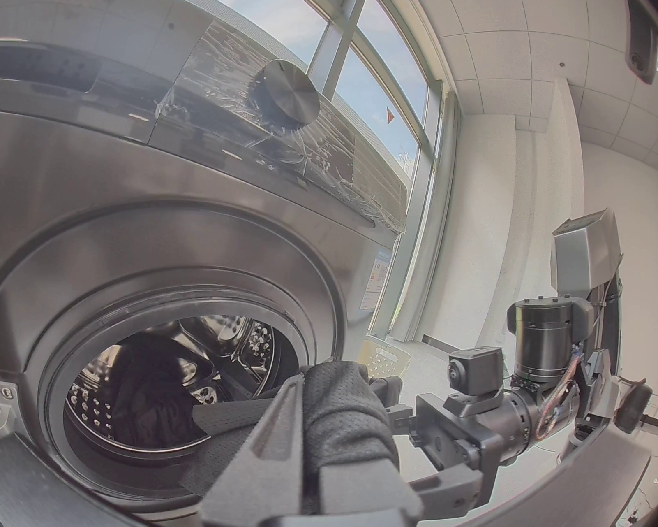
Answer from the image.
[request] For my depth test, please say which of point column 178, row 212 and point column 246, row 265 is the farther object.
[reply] My answer is point column 246, row 265.
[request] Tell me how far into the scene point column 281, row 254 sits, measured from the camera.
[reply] Roughly 8 inches.
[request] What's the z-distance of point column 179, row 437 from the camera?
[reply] Somewhere near 11 inches.
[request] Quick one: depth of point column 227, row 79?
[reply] It's roughly 4 inches from the lens.
